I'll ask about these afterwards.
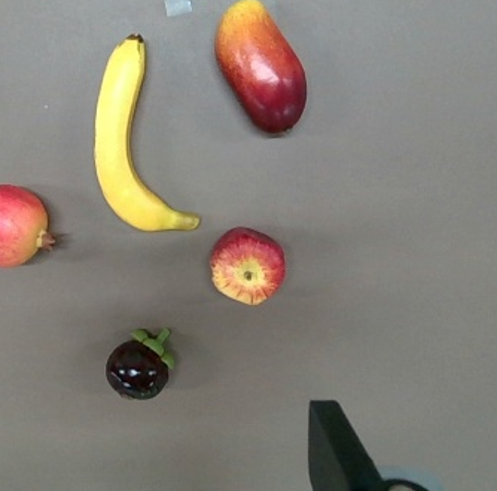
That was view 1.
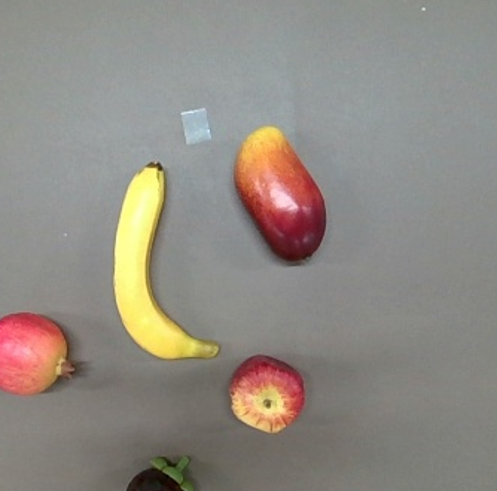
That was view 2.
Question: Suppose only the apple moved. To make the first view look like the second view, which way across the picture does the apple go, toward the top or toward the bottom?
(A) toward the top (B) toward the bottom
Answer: B

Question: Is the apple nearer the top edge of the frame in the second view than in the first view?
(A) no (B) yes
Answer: A

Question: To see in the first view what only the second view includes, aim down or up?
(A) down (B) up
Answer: B

